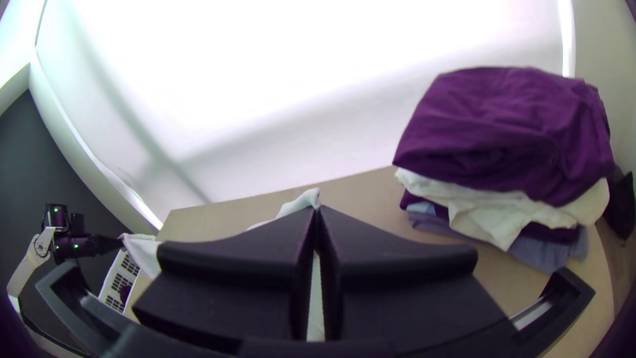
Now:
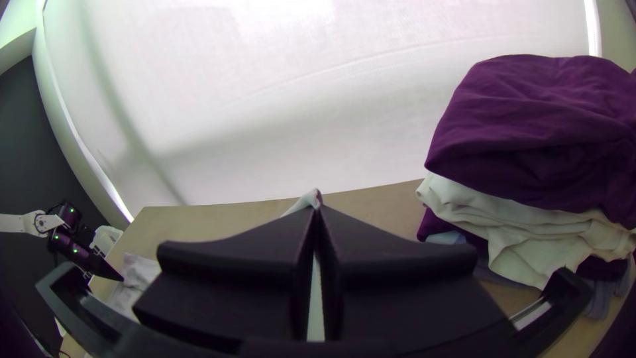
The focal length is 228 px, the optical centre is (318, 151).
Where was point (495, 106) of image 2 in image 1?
[440, 121]
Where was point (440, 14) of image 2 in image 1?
[412, 28]
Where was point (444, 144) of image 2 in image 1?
[402, 150]
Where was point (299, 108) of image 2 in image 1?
[302, 113]
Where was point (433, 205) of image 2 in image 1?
[406, 184]
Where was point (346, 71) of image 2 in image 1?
[337, 82]
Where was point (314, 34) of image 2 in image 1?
[308, 55]
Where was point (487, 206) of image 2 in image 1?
[441, 185]
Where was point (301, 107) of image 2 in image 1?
[303, 112]
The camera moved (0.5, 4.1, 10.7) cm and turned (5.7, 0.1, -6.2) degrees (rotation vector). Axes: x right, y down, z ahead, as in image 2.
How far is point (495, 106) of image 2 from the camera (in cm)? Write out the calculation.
In image 1: (440, 121)
Lens distortion: too large to triangulate
Depth ≈ 13.9 cm
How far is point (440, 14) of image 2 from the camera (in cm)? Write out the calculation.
In image 1: (412, 28)
Lens distortion: too large to triangulate
Depth ≈ 27.7 cm
